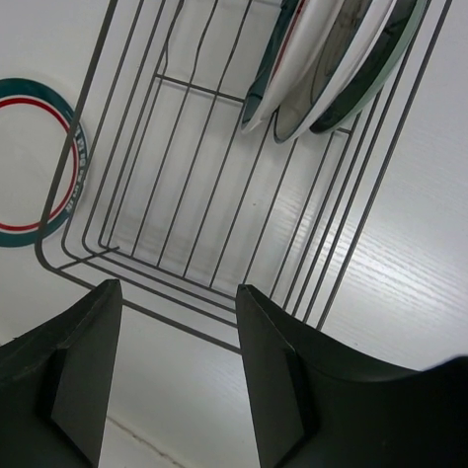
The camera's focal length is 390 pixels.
Prompt: The gripper tips — how far from the plain white plate near (330,75)? Answer in a sentence.
Response: The fingertips are 17.0 centimeters from the plain white plate near (330,75).

Prompt: lateral offset of the rack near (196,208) from the gripper fingers? Tell me briefly.
Response: Roughly 2.0 centimeters to the right.

Prompt: How far does the arm still need to advance before the fingertips are even with the rack? Tell me briefly.
Response: Roughly 21.5 centimeters.

